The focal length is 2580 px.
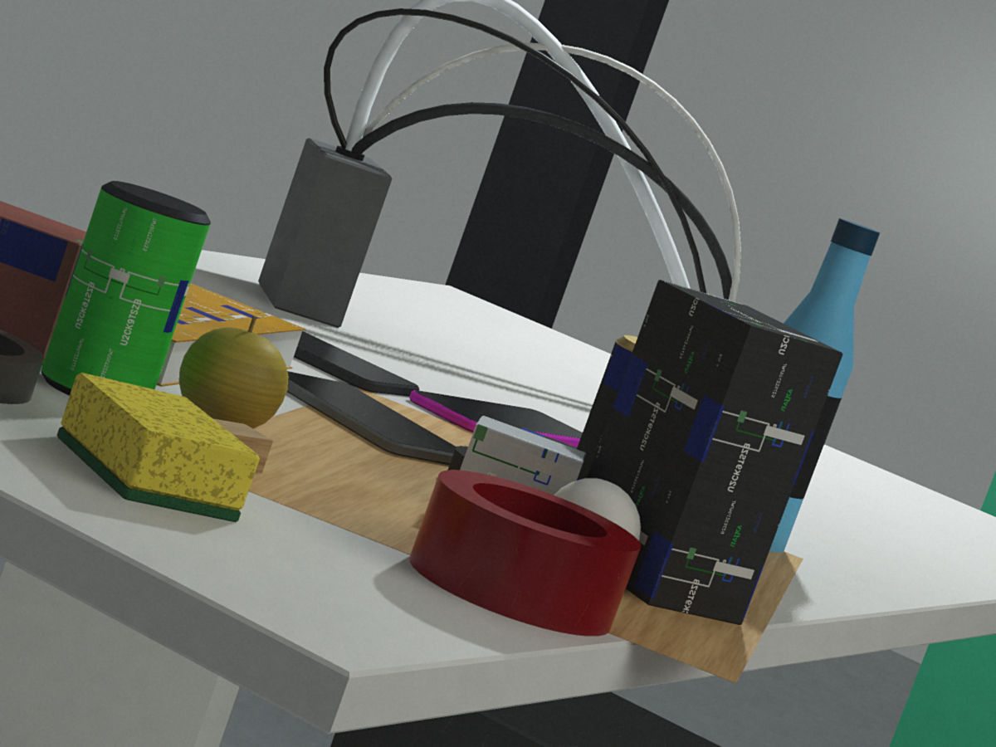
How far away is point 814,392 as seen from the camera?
1.479 m

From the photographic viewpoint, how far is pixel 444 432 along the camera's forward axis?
70.56 inches

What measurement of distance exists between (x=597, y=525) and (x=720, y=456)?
0.107m

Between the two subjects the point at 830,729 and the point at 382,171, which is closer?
the point at 382,171

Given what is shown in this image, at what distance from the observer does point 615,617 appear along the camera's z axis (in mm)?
1410

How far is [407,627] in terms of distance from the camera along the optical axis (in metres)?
1.232

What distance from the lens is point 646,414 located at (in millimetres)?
1513

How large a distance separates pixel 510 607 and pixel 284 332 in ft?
1.700

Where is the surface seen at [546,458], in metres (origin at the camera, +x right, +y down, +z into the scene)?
(0.029, 0.050, 1.520)

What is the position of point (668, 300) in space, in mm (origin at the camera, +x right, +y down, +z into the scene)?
(101, -43, 1520)

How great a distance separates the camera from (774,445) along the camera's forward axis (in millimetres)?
1477

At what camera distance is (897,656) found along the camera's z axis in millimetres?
6118

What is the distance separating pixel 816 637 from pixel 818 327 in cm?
25.0

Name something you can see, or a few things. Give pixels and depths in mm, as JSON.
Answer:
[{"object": "can", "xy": [126, 288], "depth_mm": 1467}, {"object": "sponge", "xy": [157, 448], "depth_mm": 1285}]

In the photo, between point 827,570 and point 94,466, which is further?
point 827,570

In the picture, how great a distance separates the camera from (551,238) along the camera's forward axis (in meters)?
4.471

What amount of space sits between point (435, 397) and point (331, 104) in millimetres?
353
